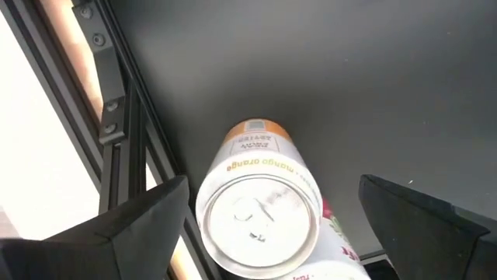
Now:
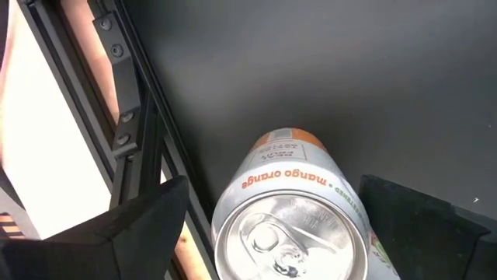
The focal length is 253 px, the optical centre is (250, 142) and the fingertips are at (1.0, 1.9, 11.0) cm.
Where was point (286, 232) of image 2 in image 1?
[260, 207]
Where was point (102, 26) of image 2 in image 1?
[82, 14]
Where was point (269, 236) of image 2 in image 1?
[246, 210]
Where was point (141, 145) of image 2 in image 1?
[128, 133]
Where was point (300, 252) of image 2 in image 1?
[268, 223]
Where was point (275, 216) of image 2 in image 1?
[252, 194]
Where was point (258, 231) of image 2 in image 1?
[238, 205]
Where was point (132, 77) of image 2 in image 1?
[116, 68]
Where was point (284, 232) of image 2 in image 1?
[258, 207]
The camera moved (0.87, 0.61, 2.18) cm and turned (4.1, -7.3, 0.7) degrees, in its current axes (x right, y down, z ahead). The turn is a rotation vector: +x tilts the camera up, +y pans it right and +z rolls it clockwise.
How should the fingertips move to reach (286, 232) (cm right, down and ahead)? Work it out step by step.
In image 1: (260, 207)
Lens distortion: small
Without the rotation = (260, 207) rotated by (-4.1, 7.3, -0.7) degrees = (294, 227)
Parallax in x = 294 − 286 = 8 px, too small to triangulate
Depth by eye ≈ 9.1 cm
Right of the camera = (x − centre x) × depth / focal length = (286 − 250) × 9.1 / 253 = 1.3 cm
Down from the camera = (y − centre y) × depth / focal length = (232 − 142) × 9.1 / 253 = 3.2 cm
From the fingertips = (right, down, depth) − fingertips = (1.3, 3.2, 9.1) − (1.0, 1.9, 11.0) = (0.3, 1.3, -1.9) cm
Between the fingers? yes
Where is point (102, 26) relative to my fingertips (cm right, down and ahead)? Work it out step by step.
In image 1: (82, 14)
Lens distortion: small
Without the rotation = (82, 14) rotated by (-4.1, 7.3, -0.7) degrees = (128, 46)
Parallax in x = 128 − 102 = 26 px
Pixels from centre = 128 − 250 = -122 px
Depth = (focal length × move right − pixels from centre × move ahead) / parallax = (253 × 0.87 − (-122) × 2.18) / 26 = (220.11 − (-265.96)) / 26 = 486.07 / 26 = 18.7 cm
Right of the camera ≈ -11.2 cm
Down from the camera ≈ -8.7 cm
From the fingertips = (right, down, depth) − fingertips = (-11.2, -8.7, 18.7) − (1.0, 1.9, 11.0) = (-12.2, -10.6, 7.7) cm
Between the fingers? no
